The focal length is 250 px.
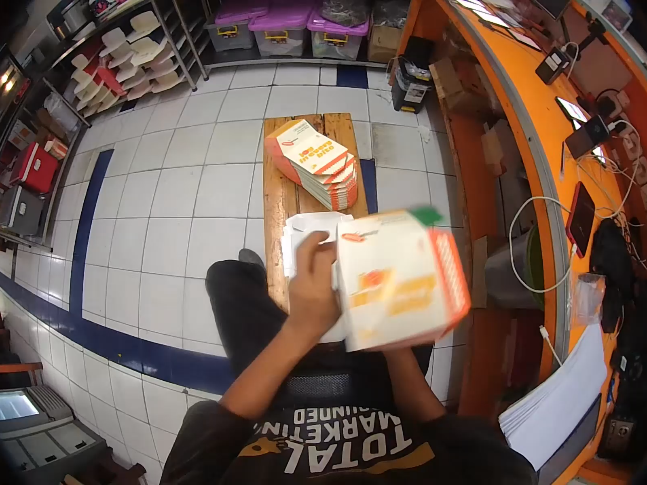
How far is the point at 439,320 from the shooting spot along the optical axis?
0.235 m

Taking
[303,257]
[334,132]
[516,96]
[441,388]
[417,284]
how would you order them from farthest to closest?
[441,388] > [334,132] > [516,96] > [303,257] > [417,284]

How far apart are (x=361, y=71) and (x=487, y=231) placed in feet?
4.112

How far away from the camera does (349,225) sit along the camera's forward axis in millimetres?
309

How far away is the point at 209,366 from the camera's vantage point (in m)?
0.947

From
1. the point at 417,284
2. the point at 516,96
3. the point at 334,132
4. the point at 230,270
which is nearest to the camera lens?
the point at 417,284

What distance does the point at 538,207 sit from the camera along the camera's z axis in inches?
12.65

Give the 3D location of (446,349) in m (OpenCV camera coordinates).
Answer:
(0.582, 0.512, 1.006)

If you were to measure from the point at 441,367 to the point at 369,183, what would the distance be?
97.1cm

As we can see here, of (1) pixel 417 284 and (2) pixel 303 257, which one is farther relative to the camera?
(2) pixel 303 257

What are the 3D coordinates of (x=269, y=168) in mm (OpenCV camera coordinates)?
(-158, -217, 701)

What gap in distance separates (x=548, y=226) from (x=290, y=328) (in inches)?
18.10

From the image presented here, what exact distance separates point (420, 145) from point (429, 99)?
0.432 meters

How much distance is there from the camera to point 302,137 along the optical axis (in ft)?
1.896

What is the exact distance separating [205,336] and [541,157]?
1.298 metres

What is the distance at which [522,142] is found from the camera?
0.346 meters

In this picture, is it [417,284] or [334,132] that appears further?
[334,132]

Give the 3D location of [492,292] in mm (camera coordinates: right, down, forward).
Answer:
(571, 169, 693)

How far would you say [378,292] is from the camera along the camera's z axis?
25.3cm

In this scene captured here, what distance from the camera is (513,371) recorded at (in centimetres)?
64.7

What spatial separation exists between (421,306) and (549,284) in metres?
0.293

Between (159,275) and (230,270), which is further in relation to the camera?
(159,275)

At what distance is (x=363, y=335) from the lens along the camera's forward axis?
0.237m
